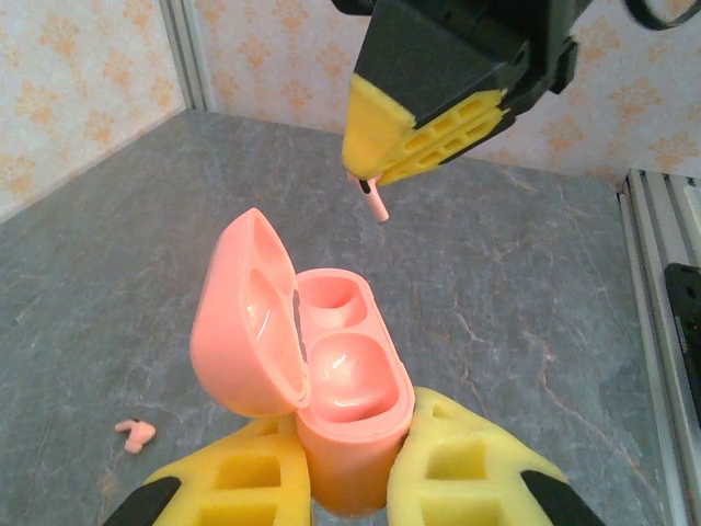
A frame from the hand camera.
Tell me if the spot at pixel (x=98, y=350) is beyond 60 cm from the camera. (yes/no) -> no
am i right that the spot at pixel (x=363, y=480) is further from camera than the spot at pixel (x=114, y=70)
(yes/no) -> no
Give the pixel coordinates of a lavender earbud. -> There isn't a lavender earbud in this view.
